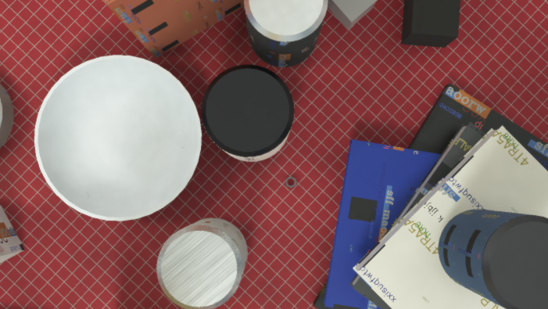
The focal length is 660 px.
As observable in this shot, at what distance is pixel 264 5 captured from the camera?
517 millimetres

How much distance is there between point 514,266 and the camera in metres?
0.428

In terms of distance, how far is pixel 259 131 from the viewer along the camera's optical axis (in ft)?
1.722

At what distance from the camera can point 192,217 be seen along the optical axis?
0.631 m

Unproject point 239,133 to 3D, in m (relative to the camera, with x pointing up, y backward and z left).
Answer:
(0.017, -0.525, 0.027)

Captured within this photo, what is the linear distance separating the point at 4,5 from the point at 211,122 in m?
0.263

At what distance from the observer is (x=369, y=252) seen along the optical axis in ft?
1.888

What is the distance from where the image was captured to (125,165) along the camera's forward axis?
0.629m

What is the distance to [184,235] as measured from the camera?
50.9cm

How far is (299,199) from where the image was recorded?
632 millimetres

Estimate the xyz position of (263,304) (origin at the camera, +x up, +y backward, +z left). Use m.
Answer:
(-0.142, -0.628, 0.010)

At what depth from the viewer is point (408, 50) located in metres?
0.640

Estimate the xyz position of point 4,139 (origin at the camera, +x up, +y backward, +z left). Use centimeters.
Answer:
(1.4, -62.3, 25.0)
